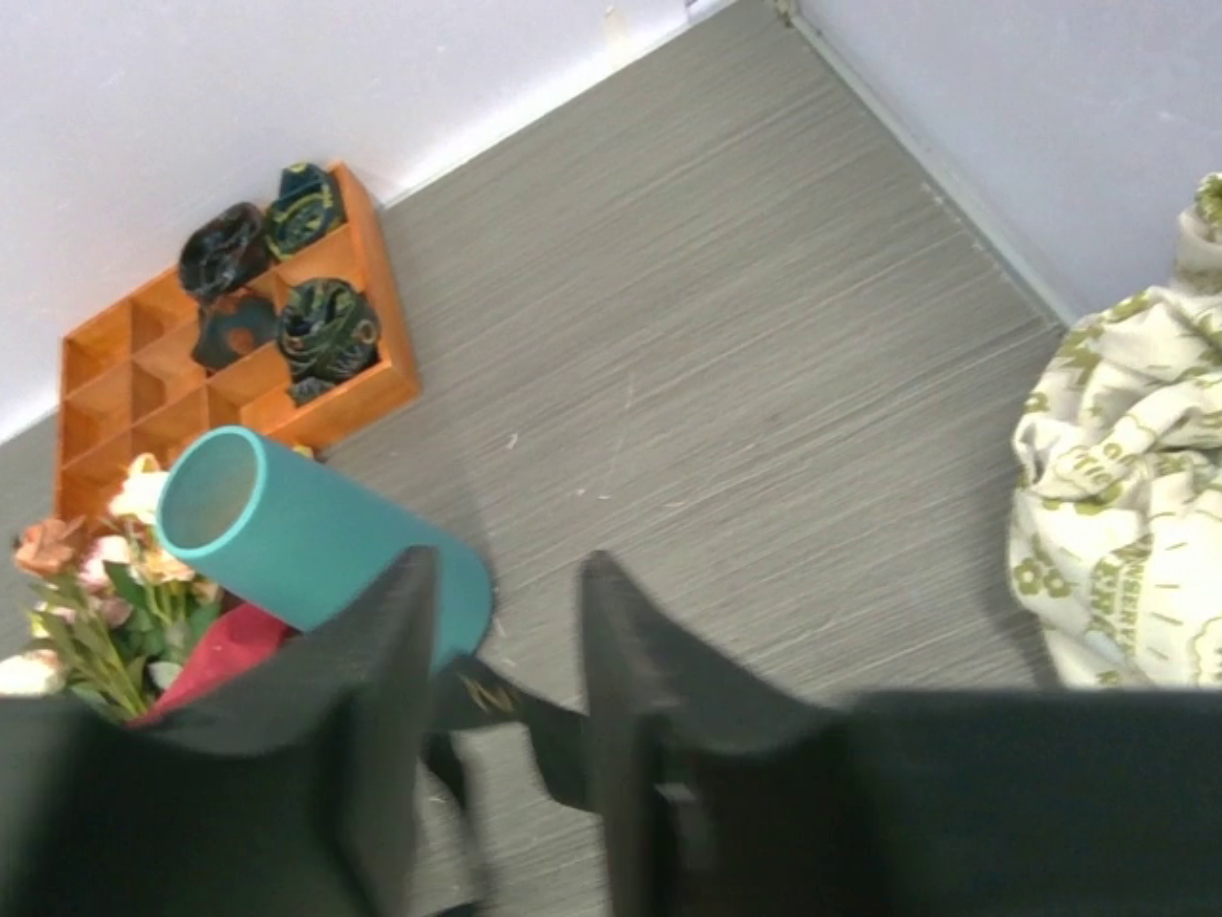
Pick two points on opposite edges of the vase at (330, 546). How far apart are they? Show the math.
Actual size ≈ 7.9 cm
Edge pixels: (290, 623), (362, 488)
Size in pixels = √((362 − 290)² + (623 − 488)²) = 153 px
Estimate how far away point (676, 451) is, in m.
0.54
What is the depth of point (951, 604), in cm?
43.7
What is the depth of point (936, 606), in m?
0.44
